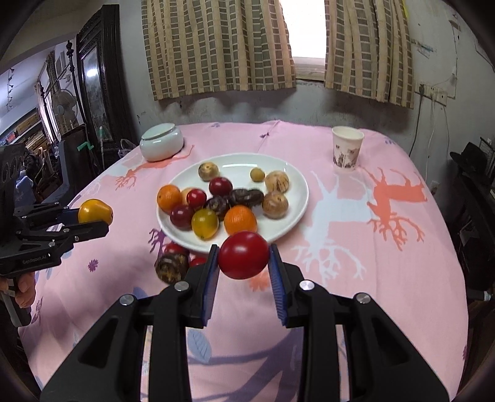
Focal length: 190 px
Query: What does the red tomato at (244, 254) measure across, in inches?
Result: 1.2
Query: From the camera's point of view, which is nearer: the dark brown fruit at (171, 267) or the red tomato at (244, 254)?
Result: red tomato
